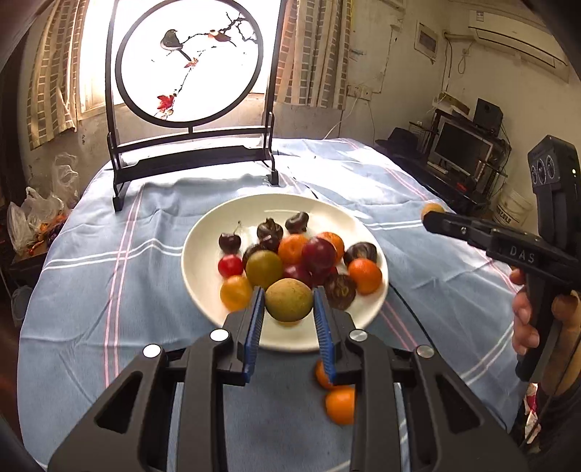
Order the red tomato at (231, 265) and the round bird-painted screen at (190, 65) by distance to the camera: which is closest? Comparing the red tomato at (231, 265) with the round bird-painted screen at (190, 65), the nearer to the camera is the red tomato.
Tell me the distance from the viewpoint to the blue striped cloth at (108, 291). From the lens, the blue striped cloth at (108, 291) is about 21.2 centimeters away.
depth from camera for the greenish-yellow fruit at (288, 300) In camera coordinates, the greenish-yellow fruit at (288, 300) has a depth of 11.0 centimeters.
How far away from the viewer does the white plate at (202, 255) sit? The range from the camera to the white plate at (202, 255) is 26.6 centimeters.
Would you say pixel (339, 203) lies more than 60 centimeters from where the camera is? no
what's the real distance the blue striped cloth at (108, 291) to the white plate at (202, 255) The segment joining the blue striped cloth at (108, 291) and the white plate at (202, 255) has a length of 14.2 centimeters.
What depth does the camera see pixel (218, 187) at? The z-distance from the camera to pixel (218, 187) is 43.7 centimeters.
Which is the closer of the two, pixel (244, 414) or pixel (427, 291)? Of pixel (244, 414) and pixel (427, 291), the shallower in depth is pixel (244, 414).
